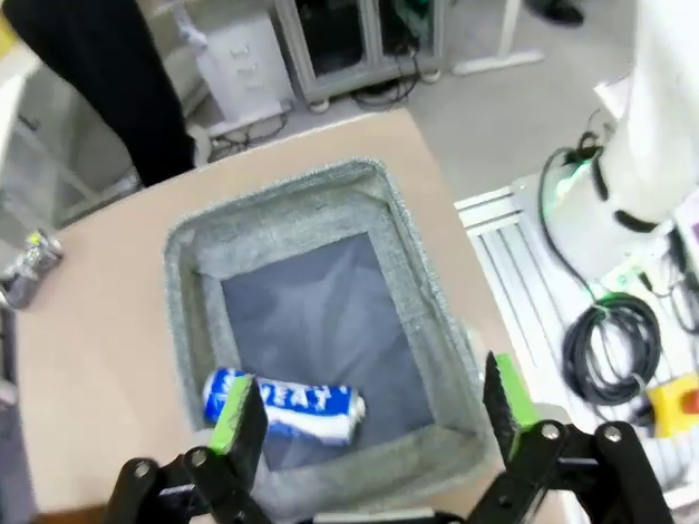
[INFO] depth reading for the surface at (x=93, y=200): 159.7 centimetres
[INFO] measured depth of the blue can seen at (x=287, y=400): 31.4 centimetres
[INFO] farther one between the surface at (x=178, y=244) and the surface at (x=387, y=124): The surface at (x=387, y=124)
[INFO] the surface at (x=283, y=273)-the surface at (x=363, y=494) closer to camera: The surface at (x=363, y=494)
[INFO] the crushed can seen at (x=28, y=269) distance from lens: 41.3 centimetres
